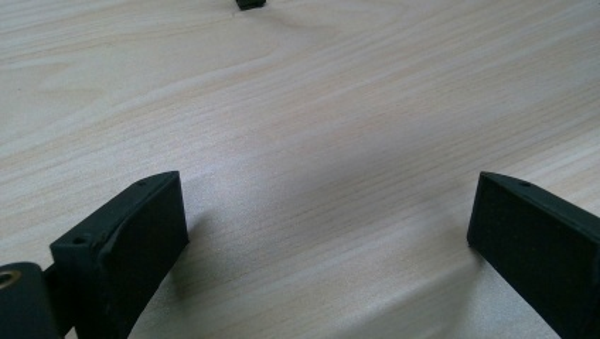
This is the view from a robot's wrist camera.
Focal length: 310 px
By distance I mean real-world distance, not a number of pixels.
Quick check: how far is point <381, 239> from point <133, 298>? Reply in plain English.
I get 0.089 m.

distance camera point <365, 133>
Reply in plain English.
0.147 m, roughly.

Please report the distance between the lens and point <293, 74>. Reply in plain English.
0.165 m.

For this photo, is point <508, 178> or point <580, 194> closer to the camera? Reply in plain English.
It looks like point <508, 178> is nearer.

